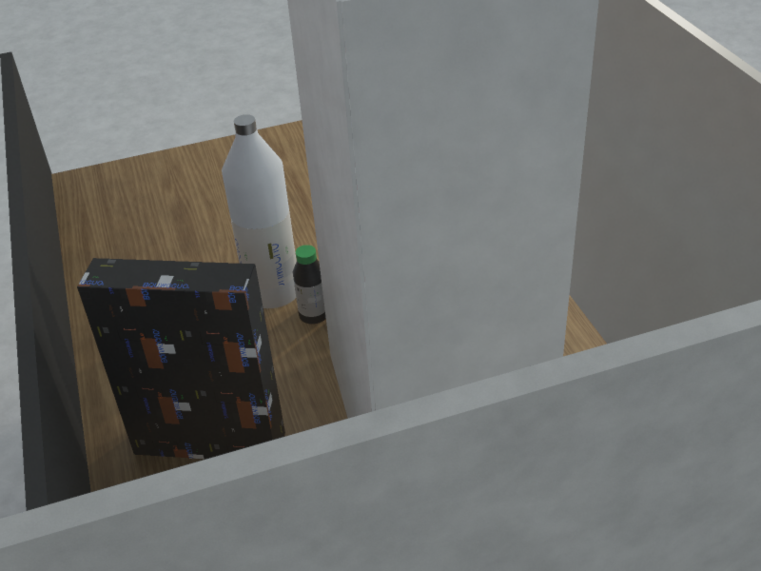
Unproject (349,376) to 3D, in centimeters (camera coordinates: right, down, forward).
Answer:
(-3.8, 11.1, 115.2)

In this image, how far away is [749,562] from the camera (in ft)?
2.62

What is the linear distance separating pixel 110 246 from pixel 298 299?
1.324ft

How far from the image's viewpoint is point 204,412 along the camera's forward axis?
1193 millimetres

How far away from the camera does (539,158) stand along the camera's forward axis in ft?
2.69

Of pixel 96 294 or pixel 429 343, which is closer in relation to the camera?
pixel 429 343

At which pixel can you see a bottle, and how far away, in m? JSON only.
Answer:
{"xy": [261, 212], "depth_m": 1.363}

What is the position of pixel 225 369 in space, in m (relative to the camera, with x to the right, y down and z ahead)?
(-0.186, 0.101, 1.137)

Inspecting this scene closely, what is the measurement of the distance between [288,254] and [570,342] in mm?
440

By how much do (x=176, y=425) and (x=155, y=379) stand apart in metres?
0.09

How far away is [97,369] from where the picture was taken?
1.40m

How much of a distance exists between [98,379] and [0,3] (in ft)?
11.41

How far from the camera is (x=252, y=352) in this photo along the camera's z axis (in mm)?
1112

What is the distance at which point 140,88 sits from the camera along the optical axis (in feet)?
11.78

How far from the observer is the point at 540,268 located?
35.46 inches

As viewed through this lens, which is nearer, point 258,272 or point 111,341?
point 111,341

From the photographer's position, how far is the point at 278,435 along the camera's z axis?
1.24 meters
